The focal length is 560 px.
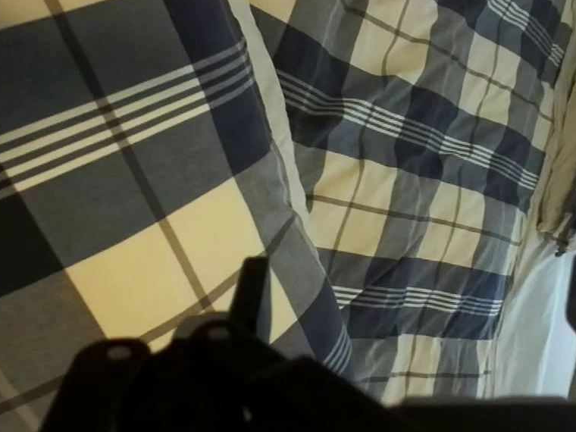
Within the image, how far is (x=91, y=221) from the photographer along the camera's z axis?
408mm

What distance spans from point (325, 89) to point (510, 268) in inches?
26.70

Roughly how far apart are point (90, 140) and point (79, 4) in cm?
9.3

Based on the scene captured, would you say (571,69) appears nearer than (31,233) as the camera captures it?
No

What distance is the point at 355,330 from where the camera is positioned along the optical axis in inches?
37.10

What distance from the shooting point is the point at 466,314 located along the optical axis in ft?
3.726

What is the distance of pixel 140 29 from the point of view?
41.0 centimetres

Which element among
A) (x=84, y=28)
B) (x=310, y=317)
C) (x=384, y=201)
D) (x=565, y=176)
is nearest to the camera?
(x=84, y=28)

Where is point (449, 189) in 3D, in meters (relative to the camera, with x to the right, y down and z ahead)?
(0.306, -0.049, 1.032)

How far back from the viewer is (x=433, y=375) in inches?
43.26

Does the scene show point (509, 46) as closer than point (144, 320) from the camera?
No

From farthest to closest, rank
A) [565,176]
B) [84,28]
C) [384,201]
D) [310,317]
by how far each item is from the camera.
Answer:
[565,176] > [384,201] > [310,317] > [84,28]

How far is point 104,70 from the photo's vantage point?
0.399 metres

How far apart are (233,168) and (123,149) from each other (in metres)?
0.096

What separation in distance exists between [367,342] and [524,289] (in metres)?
0.535

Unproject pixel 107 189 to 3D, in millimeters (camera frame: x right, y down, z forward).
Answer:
(-130, -19, 410)

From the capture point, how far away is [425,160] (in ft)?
3.194

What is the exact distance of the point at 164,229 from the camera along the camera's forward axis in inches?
17.21

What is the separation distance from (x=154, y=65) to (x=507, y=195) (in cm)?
94.6

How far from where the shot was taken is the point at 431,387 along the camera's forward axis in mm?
1098

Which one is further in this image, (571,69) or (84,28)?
(571,69)

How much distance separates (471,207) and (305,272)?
2.057 feet

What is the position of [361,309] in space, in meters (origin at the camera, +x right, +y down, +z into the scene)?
(0.124, 0.157, 0.934)
